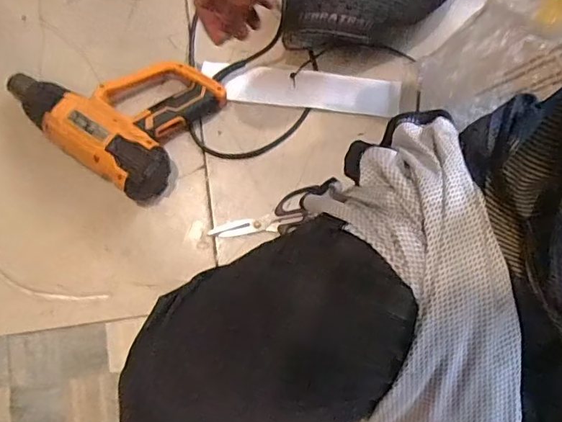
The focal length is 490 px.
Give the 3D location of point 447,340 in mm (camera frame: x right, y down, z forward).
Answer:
(128, 100, 382)

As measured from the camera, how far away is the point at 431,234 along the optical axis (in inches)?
15.00

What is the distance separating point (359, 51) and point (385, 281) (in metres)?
0.480

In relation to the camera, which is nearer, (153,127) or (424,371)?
(424,371)

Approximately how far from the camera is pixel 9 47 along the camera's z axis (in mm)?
729

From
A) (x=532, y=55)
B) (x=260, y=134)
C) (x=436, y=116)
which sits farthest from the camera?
(x=260, y=134)

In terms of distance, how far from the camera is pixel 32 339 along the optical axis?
674 mm

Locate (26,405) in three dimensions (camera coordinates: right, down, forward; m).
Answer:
(-0.341, 0.261, 0.660)

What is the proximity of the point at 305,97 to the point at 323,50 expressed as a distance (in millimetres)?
78

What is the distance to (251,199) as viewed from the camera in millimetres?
720

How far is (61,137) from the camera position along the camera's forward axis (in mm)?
643

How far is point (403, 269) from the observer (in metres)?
0.377

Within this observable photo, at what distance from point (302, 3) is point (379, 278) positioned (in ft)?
1.375

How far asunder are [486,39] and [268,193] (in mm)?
359

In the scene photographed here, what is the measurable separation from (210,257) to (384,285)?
0.363 metres

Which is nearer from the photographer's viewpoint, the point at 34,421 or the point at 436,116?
the point at 436,116

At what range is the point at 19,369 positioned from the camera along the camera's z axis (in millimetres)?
667

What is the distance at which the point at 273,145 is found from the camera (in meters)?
0.733

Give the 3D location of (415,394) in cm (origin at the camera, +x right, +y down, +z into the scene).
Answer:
(10.7, 14.5, 39.3)

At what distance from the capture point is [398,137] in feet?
1.558

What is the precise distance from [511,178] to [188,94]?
1.598 feet

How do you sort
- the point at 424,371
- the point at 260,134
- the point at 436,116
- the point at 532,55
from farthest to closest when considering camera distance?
1. the point at 260,134
2. the point at 532,55
3. the point at 436,116
4. the point at 424,371
